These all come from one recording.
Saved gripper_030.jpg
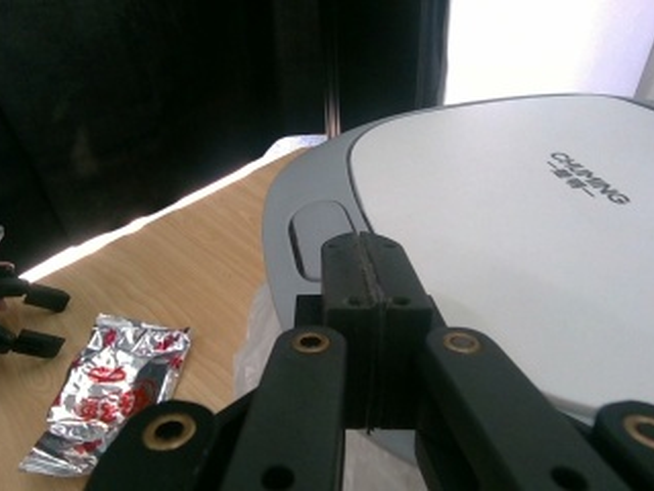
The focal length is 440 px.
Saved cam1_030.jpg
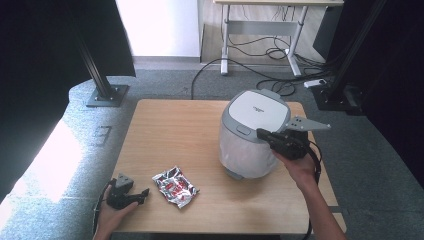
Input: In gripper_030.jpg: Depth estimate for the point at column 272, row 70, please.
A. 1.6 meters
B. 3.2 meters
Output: A.
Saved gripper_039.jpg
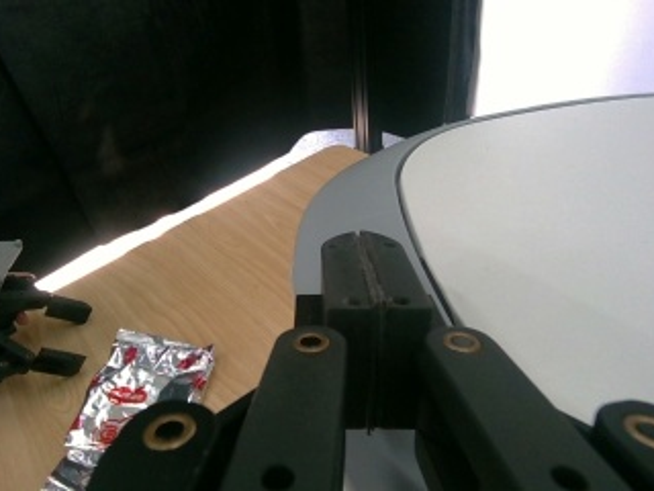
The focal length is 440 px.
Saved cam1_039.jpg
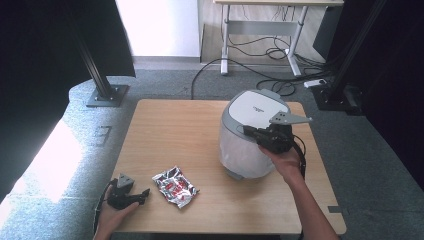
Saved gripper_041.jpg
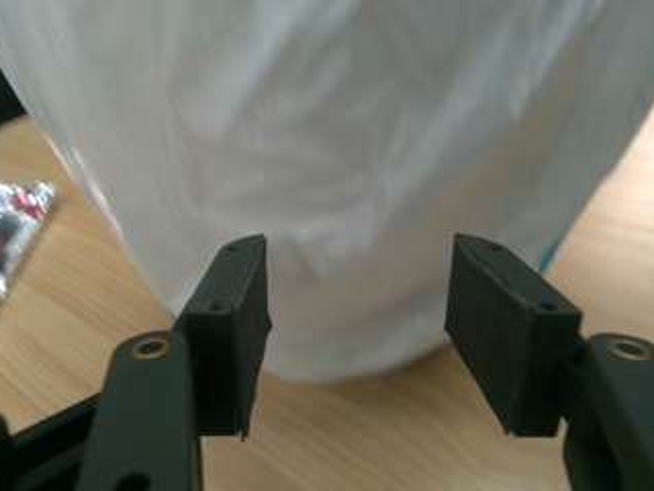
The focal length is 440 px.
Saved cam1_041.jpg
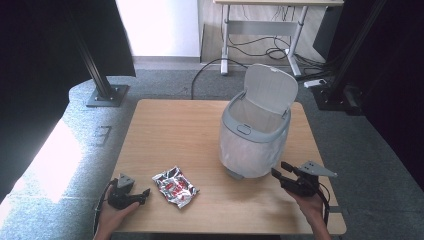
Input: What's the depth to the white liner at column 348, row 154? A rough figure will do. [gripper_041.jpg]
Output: 0.1 meters
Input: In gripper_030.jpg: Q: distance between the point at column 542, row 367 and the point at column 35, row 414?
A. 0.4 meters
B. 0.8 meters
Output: A.
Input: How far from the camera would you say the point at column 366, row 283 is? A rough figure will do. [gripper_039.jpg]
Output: 0.1 meters
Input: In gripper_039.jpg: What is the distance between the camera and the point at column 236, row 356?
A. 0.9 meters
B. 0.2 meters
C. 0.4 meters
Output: C.
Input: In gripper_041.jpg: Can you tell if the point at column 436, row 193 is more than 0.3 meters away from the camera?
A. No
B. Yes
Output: A.
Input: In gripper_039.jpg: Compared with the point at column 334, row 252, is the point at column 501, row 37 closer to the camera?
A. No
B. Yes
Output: A.
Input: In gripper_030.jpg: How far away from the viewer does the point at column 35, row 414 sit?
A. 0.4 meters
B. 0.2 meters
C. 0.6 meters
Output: A.
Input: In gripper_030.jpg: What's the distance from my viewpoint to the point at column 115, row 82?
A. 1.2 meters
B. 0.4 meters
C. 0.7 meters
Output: A.
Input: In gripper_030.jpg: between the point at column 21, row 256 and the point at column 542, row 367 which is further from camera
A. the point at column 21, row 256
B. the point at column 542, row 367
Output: A.
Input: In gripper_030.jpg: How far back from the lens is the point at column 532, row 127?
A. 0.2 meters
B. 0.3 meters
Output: A.
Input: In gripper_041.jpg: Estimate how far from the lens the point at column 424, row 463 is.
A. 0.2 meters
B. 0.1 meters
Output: A.
